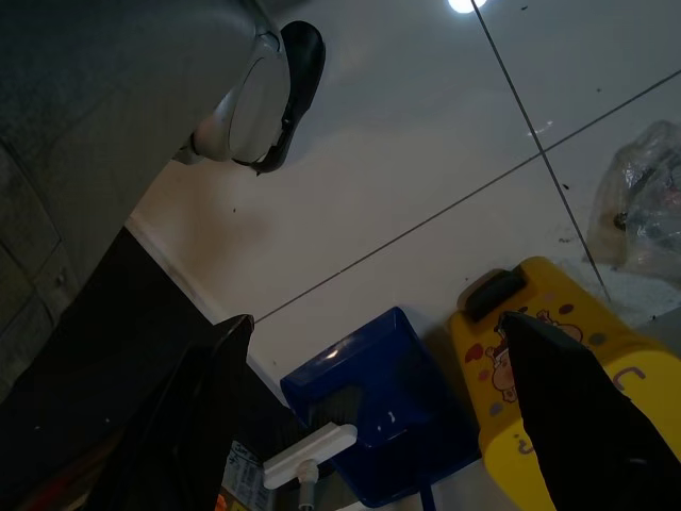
**What is the depth value of the spot at (537,138) in cm?**
Approximately 61.8 cm

**Estimate the distance between the camera and the spot at (608,324). Use cm.**
Approximately 46.6 cm

**So how far is the spot at (466,371) from the spot at (537,138) in cm?**
Approximately 35.0 cm

**Please report the distance between the lens and the spot at (491,444). Use cm.**
Approximately 46.1 cm

**How far from the camera would you say the spot at (660,285) is in cm?**
Approximately 68.0 cm

**Tell me the distance from the viewpoint to the spot at (427,184). Use cm.**
Approximately 64.7 cm

**Tell me the distance from the viewpoint to the spot at (334,143). Use cm.**
Approximately 62.5 cm

